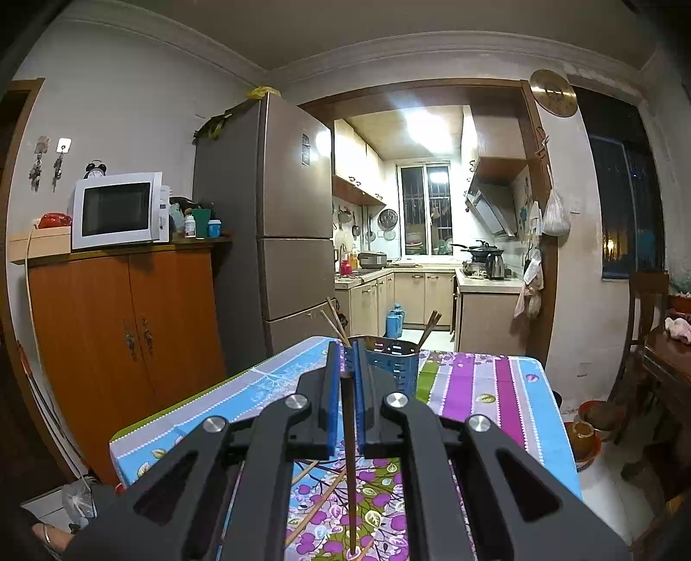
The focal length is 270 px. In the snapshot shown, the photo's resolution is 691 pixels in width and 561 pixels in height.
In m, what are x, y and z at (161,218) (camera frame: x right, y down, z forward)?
(-0.739, -0.266, 0.839)

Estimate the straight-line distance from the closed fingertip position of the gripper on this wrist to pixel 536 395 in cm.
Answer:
57.1

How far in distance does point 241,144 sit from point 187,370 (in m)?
1.050

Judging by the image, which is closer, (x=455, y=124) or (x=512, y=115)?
(x=512, y=115)

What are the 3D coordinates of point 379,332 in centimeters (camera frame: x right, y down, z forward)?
(33.9, 49.7, 276.4)

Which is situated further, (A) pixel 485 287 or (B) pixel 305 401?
(A) pixel 485 287

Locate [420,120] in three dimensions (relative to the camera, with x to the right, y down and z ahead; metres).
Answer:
(0.738, -1.671, 2.228)

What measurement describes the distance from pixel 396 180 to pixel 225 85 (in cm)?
276.9

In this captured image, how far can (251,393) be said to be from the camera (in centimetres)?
56.3

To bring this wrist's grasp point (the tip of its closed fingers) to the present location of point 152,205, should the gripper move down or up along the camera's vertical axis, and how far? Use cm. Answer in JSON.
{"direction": "up", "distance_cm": 30.2}

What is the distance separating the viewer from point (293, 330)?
3.965 feet

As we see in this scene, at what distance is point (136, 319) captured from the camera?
72.8cm

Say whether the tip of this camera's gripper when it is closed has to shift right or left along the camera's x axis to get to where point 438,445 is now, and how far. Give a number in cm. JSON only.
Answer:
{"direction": "right", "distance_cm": 2.3}

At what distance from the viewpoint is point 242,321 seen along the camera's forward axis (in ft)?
3.778

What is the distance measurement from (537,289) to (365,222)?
9.143 feet

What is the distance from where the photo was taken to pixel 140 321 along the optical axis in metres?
0.744

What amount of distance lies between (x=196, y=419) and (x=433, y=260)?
356.8cm

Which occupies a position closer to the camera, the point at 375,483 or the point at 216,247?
the point at 375,483

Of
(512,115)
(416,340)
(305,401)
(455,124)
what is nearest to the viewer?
(305,401)

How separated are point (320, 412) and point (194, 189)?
1.589 m

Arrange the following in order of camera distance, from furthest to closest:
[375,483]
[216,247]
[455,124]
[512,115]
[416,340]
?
[416,340], [455,124], [512,115], [216,247], [375,483]

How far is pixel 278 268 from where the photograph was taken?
1119mm

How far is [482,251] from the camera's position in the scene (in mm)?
2076

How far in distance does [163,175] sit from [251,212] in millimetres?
642

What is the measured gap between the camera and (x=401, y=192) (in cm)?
363.0

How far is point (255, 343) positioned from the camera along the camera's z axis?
113.7 cm

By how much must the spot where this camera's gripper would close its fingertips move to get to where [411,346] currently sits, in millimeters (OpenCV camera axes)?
(121, 80, 358)
